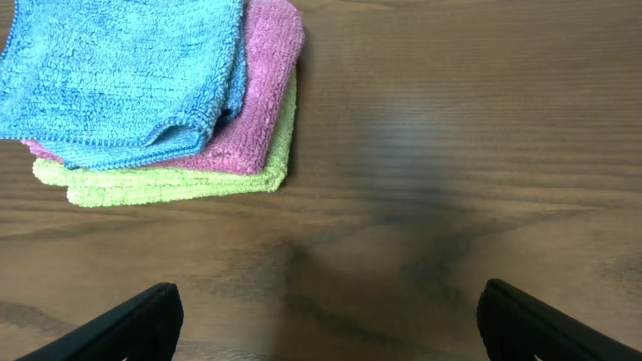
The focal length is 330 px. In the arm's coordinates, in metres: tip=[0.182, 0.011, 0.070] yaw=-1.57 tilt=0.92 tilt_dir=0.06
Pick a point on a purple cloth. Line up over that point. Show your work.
Purple cloth: pixel (235, 151)
Going straight down, the gripper lands at: (333, 317)
Gap right in the picture ~ -0.049 m
Gap up in the picture ~ 0.076 m
Picture right, in the arm's axes = (cos(yaw), sin(yaw)) = (cos(-1.57), sin(-1.57)) = (0.001, -1.000)
Picture up, in the arm's axes = (-sin(yaw), cos(yaw)) = (1.000, 0.001)
Move = gap right * picture right + gap up * picture up = -0.049 * (0.001, -1.000) + 0.076 * (1.000, 0.001) = (0.076, 0.049) m
Target = tip + move = (0.182, 0.011) + (0.076, 0.049) = (0.258, 0.060) m
Distance to move = sqrt(0.076**2 + 0.049**2) = 0.090 m
Lined up before the move (within 0.02 m)? 0.090 >= 0.02, so no
